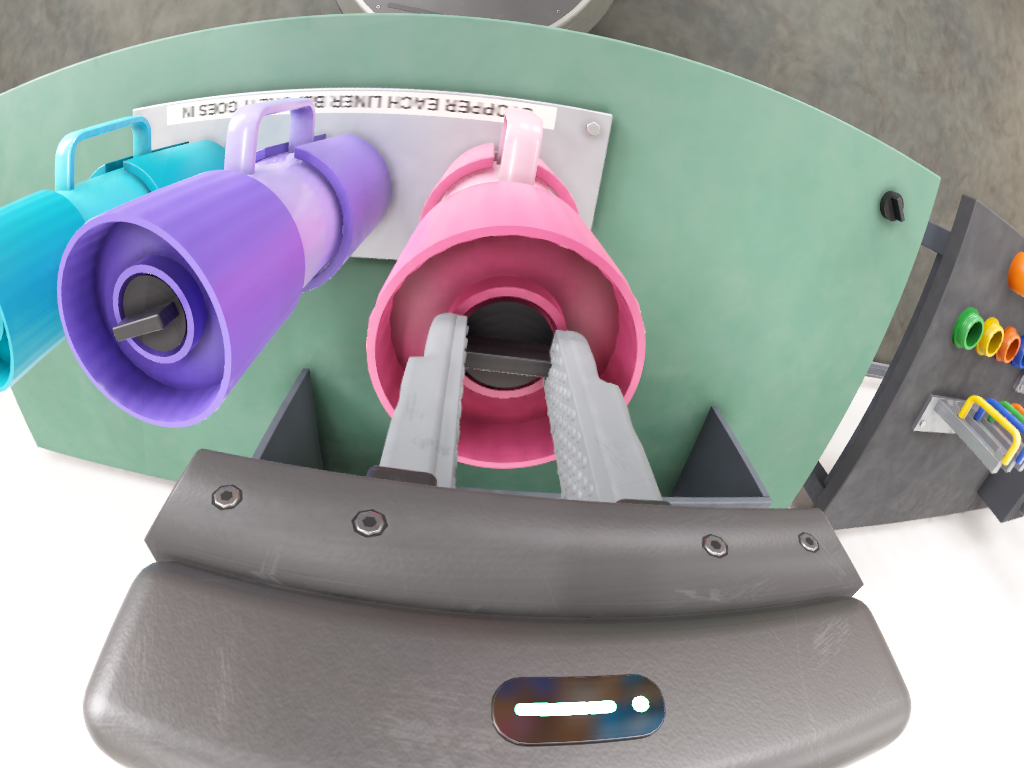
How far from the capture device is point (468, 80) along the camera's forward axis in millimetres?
313

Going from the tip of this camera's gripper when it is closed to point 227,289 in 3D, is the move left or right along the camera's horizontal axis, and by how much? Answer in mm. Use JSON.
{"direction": "left", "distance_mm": 92}

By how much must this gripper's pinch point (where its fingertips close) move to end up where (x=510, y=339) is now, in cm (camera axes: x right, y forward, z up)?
(0.1, 0.1, 0.3)

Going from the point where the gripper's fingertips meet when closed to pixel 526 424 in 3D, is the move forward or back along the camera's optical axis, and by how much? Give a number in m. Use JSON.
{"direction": "forward", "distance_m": 0.032}

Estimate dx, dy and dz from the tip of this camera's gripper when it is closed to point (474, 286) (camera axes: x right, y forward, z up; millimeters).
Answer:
(-11, -1, 20)

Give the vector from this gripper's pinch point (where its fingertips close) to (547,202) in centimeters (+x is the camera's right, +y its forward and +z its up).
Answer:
(1.5, 0.9, 5.4)

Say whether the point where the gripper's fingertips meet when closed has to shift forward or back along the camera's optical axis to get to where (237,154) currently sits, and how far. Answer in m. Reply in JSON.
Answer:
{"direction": "forward", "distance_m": 0.027}

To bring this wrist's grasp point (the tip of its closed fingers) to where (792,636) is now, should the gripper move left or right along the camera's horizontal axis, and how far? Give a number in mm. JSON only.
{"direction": "right", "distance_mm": 40}

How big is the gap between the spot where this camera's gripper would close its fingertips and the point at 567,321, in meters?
0.026

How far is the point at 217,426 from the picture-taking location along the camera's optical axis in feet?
1.603

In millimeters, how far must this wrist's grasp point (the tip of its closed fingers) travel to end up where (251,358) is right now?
101

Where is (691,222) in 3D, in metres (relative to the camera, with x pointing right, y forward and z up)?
(0.160, 0.383, 0.144)

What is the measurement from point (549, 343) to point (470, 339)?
0.086ft

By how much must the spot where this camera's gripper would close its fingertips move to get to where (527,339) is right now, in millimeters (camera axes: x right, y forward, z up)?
(7, 1, 3)

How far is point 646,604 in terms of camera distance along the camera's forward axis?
5.4 cm

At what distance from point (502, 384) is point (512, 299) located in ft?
0.102

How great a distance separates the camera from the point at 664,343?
451 mm

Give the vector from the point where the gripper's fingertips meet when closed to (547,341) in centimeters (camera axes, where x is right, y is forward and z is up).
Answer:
(1.3, 0.2, 0.3)

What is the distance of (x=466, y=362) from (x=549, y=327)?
0.030m

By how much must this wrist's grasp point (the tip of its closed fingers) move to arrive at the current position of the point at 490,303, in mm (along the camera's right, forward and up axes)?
(-5, -6, 14)
